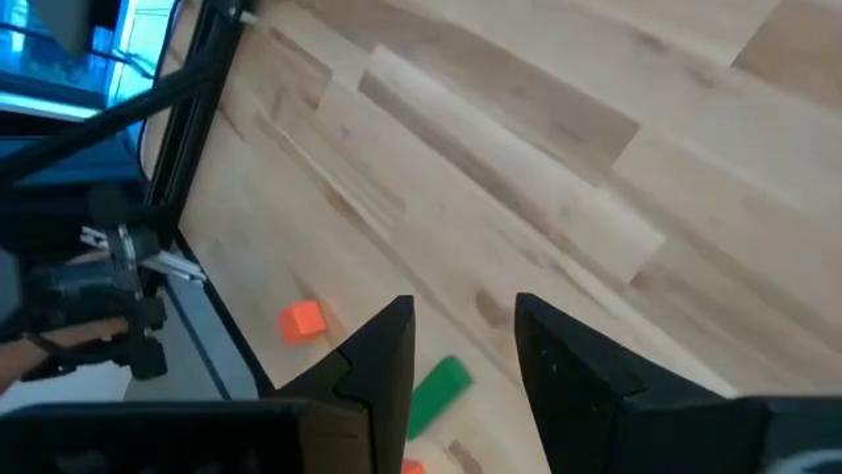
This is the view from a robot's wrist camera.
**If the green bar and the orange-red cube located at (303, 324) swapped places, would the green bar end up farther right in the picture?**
no

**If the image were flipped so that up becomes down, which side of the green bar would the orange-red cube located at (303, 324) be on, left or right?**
left

